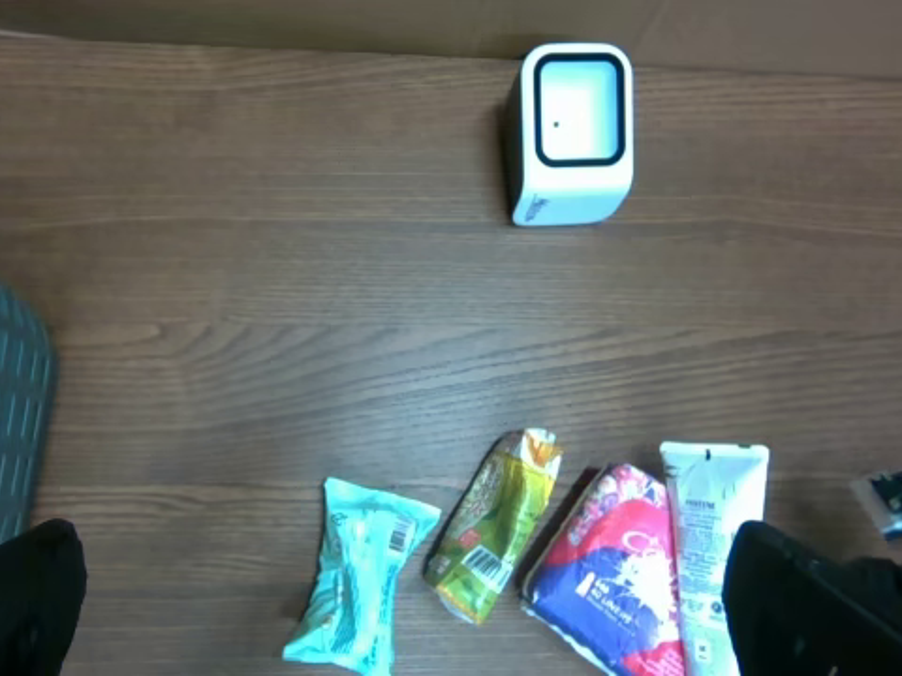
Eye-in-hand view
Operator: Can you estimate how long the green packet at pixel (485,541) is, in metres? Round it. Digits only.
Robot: 0.14
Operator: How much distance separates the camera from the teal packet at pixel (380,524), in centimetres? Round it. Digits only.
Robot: 43
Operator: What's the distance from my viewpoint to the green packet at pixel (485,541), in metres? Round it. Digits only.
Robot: 0.41
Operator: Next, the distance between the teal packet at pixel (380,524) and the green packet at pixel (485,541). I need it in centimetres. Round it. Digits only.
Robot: 7
